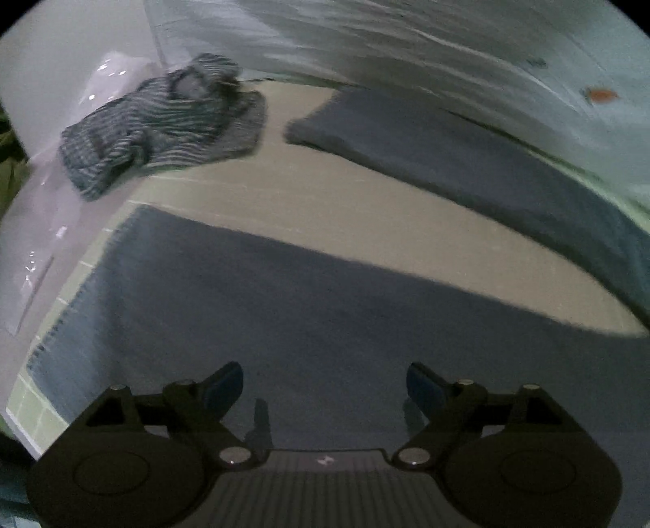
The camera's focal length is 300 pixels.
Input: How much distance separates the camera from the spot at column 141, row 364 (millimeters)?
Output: Around 203 millimeters.
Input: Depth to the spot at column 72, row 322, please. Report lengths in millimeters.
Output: The camera is 219 millimeters from the spot at column 72, row 322.
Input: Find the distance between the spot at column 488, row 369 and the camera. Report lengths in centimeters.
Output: Approximately 20.4 centimeters.
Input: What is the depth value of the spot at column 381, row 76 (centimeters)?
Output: Around 38.0 centimeters.
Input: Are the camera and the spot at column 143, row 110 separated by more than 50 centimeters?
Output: no
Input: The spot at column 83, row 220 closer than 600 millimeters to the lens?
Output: yes
